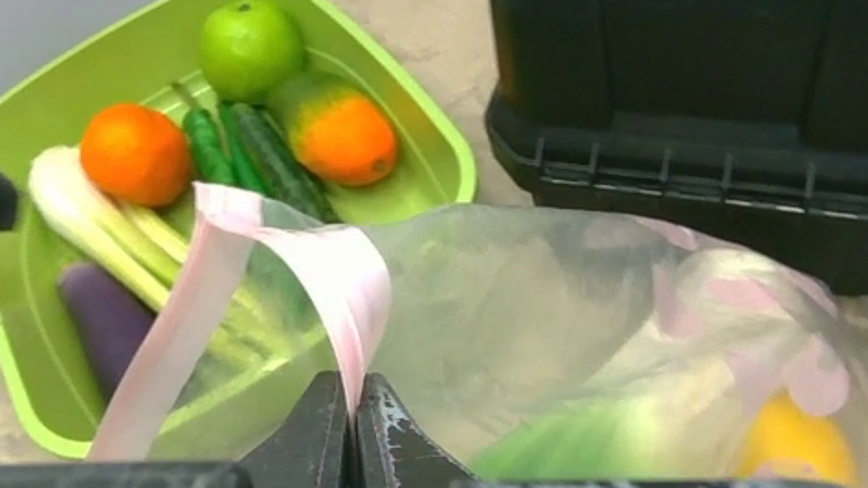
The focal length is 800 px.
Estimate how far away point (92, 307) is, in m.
0.498
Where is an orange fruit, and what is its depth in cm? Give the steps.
Location: (136, 162)
Endpoints: (85, 134), (192, 177)
Size in the image = sqrt((192 - 85)**2 + (177 - 134)**2) = 115 px
Physical size ~ 7.8 cm
Distance from the camera = focal length * physical size / size in the image = 800 * 7.8 / 115 = 54.3 cm
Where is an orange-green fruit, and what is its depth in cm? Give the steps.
Location: (342, 140)
Endpoints: (292, 152), (377, 106)
Size in the image = sqrt((377 - 292)**2 + (152 - 106)**2) = 97 px
Physical size ~ 6.4 cm
Distance from the camera = focal length * physical size / size in the image = 800 * 6.4 / 97 = 52.8 cm
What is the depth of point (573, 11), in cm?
31.9
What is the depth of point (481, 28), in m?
0.622
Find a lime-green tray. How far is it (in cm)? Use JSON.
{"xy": [136, 57], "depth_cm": 63.6}
